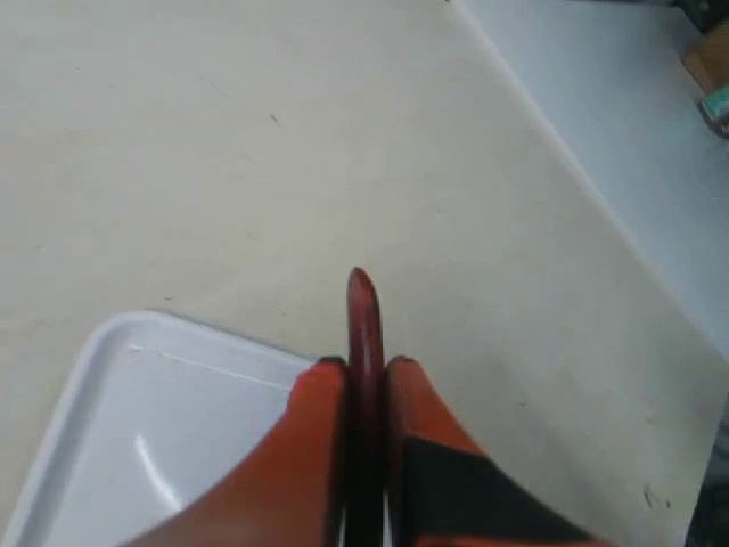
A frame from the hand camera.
Distance of point (x=468, y=48) from the lens, in centimetres?
Depth: 74.6 cm.

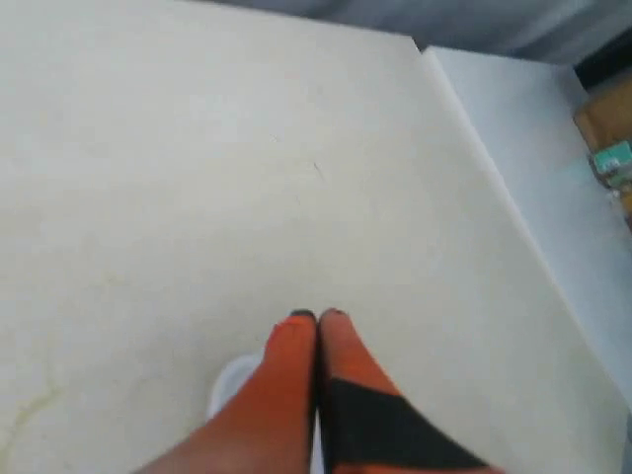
Distance of point (x=379, y=179) from the lens, in centimetres?
Depth: 57.1 cm.

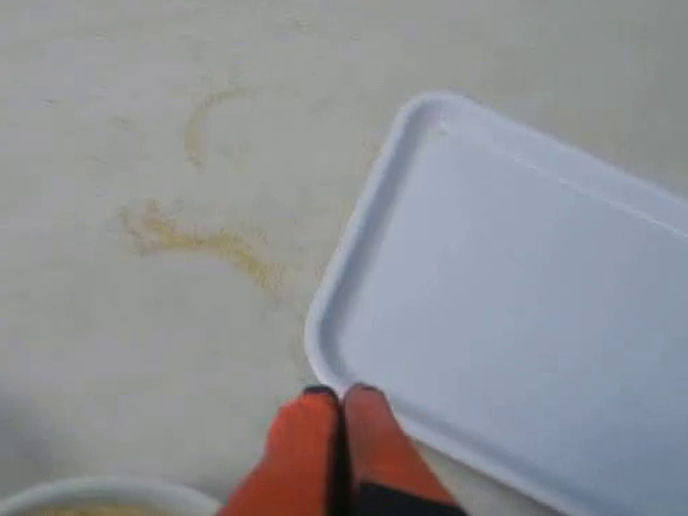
Distance of point (x=297, y=189) from the lens, in centimetres?
Depth: 34.5 cm.

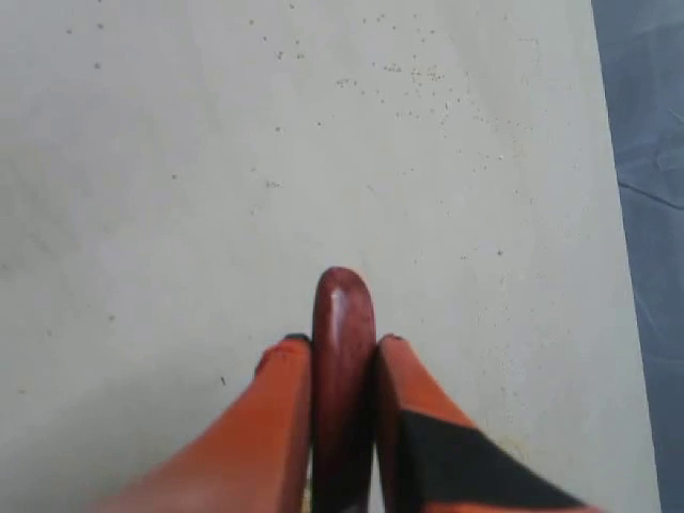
Distance of point (x=482, y=231) from the lens, in centimetres?
Depth: 35.4 cm.

